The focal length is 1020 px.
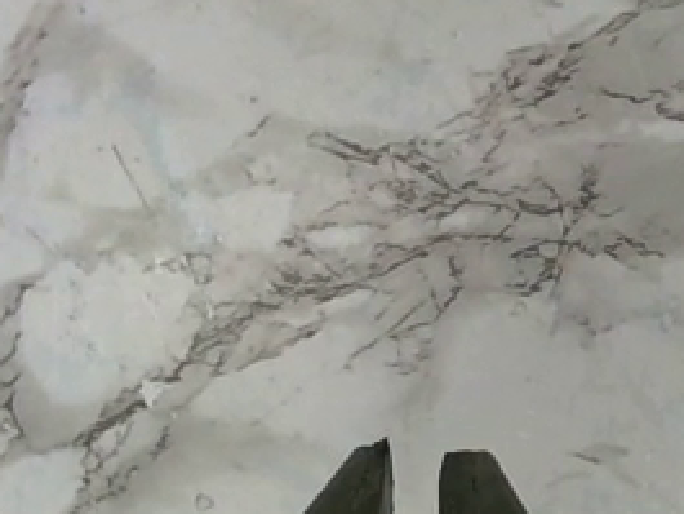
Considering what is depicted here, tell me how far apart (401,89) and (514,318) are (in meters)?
0.067

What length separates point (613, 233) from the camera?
254 mm

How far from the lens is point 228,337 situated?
0.301 m

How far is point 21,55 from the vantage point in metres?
0.315

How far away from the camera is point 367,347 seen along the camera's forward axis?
0.933 ft

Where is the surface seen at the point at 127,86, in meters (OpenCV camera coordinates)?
(-0.060, -0.048, 0.303)

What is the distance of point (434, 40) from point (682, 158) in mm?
70

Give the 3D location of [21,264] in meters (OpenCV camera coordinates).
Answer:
(-0.097, 0.003, 0.325)

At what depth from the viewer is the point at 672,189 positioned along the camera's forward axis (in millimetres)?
247

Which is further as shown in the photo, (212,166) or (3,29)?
(3,29)

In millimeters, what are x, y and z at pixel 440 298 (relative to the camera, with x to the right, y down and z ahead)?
(27, 11, 274)

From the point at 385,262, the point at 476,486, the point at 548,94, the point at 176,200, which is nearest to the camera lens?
the point at 476,486

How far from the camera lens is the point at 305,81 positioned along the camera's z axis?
0.922ft

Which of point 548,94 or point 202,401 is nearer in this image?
point 548,94

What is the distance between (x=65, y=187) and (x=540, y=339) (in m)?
0.149

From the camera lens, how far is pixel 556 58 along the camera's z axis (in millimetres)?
254

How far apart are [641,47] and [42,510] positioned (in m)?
0.234

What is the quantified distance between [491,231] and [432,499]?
79 mm

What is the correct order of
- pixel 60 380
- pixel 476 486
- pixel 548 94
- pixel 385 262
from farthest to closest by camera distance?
pixel 60 380, pixel 385 262, pixel 548 94, pixel 476 486

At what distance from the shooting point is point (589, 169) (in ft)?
0.835

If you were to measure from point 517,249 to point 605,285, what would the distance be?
2.5 centimetres

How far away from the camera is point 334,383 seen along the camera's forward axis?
0.951 ft
